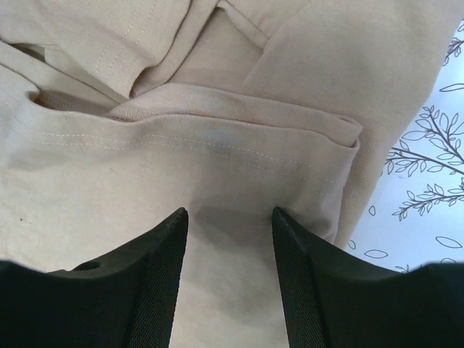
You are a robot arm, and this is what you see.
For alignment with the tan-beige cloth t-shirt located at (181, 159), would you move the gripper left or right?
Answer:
left
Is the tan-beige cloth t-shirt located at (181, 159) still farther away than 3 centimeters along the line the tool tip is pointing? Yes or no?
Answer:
no
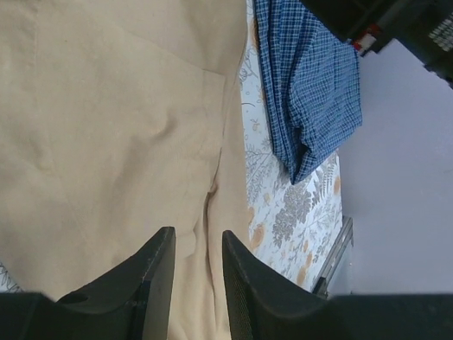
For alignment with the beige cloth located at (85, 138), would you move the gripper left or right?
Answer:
left
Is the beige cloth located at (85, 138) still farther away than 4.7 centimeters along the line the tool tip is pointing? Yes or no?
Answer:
yes
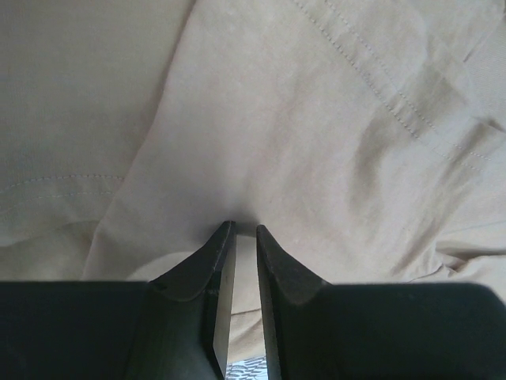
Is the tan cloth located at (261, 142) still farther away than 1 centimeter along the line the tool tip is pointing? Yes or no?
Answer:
yes
